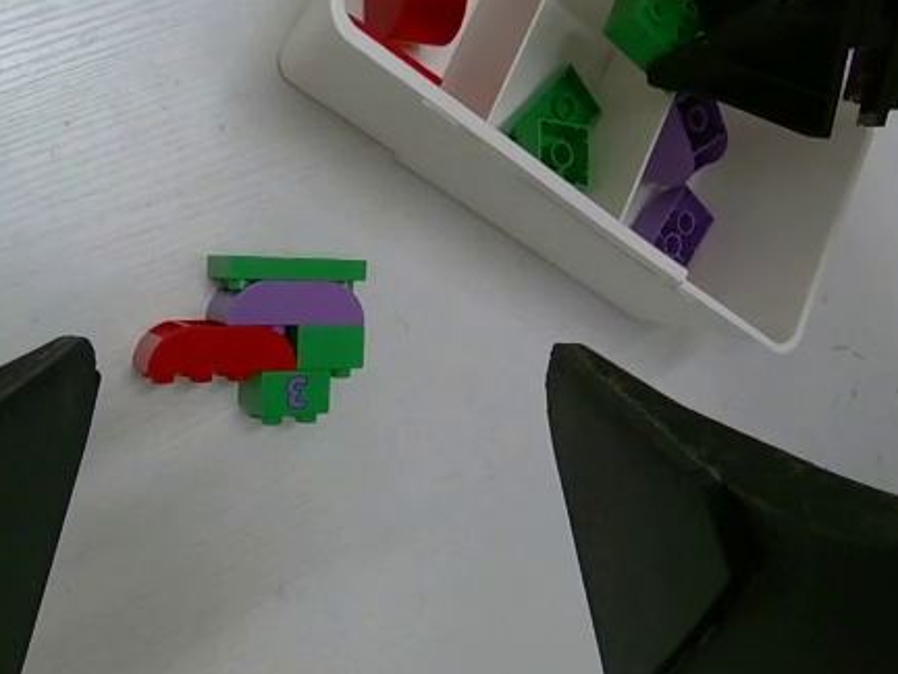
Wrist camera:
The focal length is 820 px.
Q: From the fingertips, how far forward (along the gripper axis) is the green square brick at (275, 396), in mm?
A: Still 95 mm.
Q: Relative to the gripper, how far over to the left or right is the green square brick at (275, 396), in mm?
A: About 25 mm to the left.
